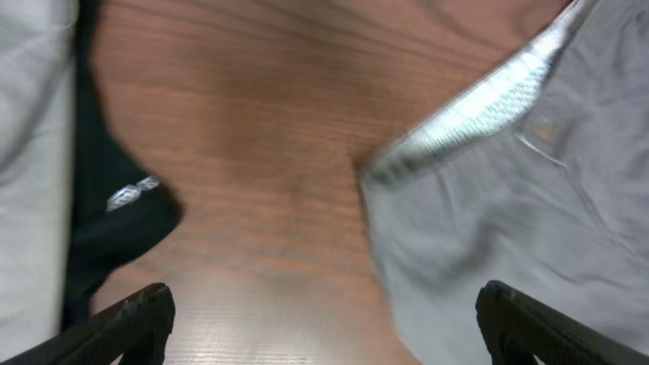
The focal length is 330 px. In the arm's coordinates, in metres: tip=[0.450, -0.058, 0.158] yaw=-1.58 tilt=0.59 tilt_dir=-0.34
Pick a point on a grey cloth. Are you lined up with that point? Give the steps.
Grey cloth: pixel (512, 206)
Going straight down, the gripper lands at: (281, 245)
Gap right in the picture ~ 0.207 m
Gap up in the picture ~ 0.034 m
Picture right, in the arm's axes = (cos(yaw), sin(yaw)) = (cos(-1.58), sin(-1.58)) = (-0.009, -1.000)
Picture up, in the arm's axes = (-sin(yaw), cos(yaw)) = (1.000, -0.009)
Move = gap right * picture right + gap up * picture up = 0.207 * (-0.009, -1.000) + 0.034 * (1.000, -0.009) = (0.032, -0.207) m
New position = tip + move = (0.450, -0.058) + (0.032, -0.207) = (0.482, -0.265) m
Length of the move = sqrt(0.032**2 + (-0.207)**2) = 0.209 m
Lined up (within 0.02 m)? 0.209 >= 0.02, so no
